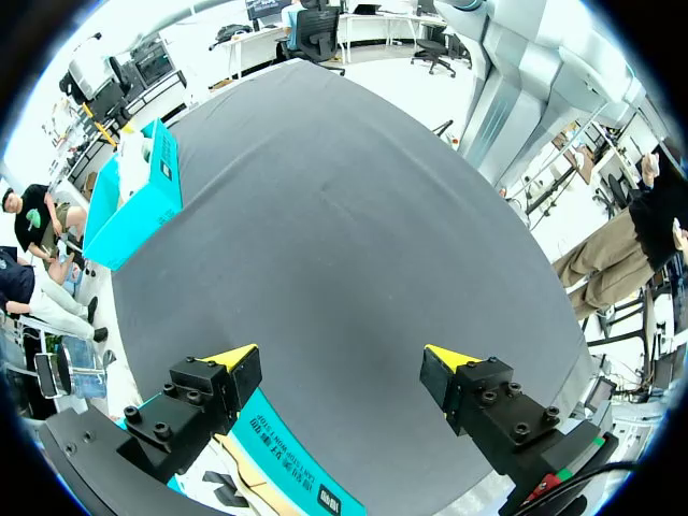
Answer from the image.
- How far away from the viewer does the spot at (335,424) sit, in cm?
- 30.0 cm
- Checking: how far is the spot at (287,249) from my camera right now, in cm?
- 40.3 cm
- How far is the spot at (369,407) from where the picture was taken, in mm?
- 308 mm
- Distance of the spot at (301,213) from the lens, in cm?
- 42.8 cm
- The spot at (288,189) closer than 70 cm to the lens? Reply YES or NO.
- YES
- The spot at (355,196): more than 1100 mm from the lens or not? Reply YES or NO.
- NO
